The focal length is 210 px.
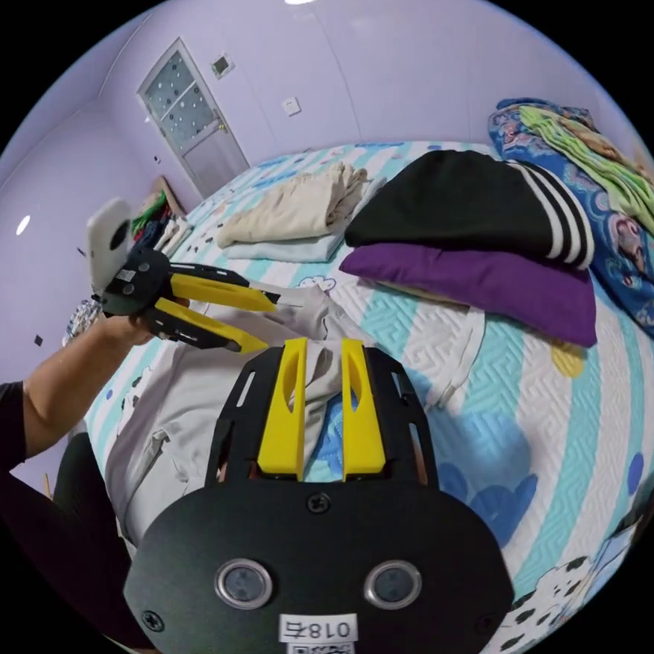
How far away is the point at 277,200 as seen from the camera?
432 mm

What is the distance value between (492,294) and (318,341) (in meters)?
0.212

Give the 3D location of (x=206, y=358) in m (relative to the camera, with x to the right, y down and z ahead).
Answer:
(-0.189, 0.046, 0.292)

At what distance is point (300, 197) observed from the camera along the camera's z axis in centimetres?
40.6

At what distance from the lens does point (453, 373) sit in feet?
0.665

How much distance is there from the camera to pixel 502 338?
0.203 m

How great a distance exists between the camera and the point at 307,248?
37.9 centimetres

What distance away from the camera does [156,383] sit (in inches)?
12.50

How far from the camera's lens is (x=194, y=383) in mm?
273

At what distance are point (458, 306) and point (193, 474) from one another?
0.417 metres

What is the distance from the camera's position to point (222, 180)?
163.9cm

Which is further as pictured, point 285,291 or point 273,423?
point 285,291

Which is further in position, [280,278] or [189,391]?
[280,278]

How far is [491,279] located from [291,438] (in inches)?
9.71

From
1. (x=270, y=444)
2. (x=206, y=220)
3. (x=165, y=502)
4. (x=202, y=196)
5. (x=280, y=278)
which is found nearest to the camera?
(x=270, y=444)

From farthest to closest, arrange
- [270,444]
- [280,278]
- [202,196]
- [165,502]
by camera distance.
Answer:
1. [202,196]
2. [280,278]
3. [165,502]
4. [270,444]

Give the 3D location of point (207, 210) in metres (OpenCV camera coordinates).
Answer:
(-0.626, -0.629, 0.920)

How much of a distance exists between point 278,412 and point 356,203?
0.481 m

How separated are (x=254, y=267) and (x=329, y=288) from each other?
0.208 meters

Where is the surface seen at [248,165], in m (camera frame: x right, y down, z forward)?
(-0.639, -1.356, 1.398)

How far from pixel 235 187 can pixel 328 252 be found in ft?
3.863

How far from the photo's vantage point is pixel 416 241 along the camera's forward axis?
0.234 meters

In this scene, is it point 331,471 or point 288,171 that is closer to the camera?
point 331,471
